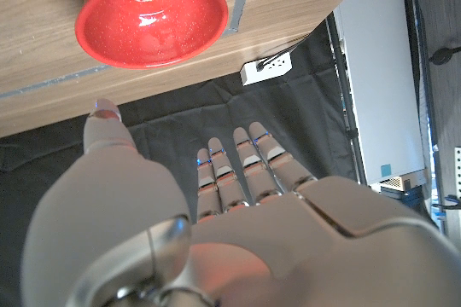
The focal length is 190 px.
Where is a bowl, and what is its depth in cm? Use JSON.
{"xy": [151, 30], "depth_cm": 25.0}
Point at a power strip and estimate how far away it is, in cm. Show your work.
Location: (270, 67)
Edges: (241, 75), (290, 61)
Size in the image = √((290 - 241)² + (75 - 61)²) = 51 px
Real size ≈ 14.0 cm
Depth = focal length · real size / size in the image = 190 · 14.0 / 51 = 52.2 cm
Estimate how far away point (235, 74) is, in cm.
60.8
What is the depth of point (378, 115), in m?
1.219
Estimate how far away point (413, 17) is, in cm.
112.2
